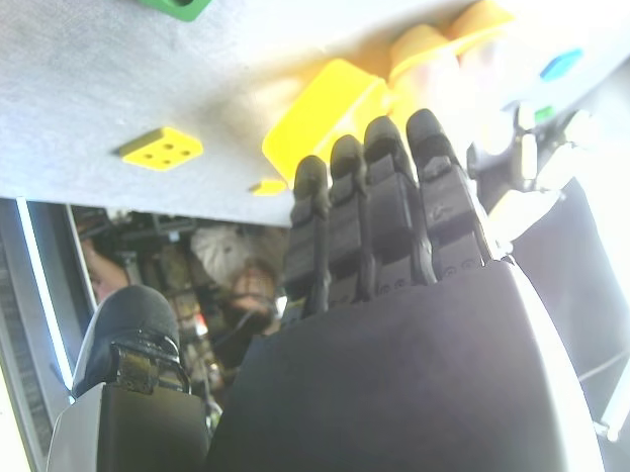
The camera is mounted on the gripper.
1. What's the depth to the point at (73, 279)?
44.1 cm
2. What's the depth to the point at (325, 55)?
21.8 cm
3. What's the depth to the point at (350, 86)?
21.2 cm
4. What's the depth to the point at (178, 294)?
141.2 cm
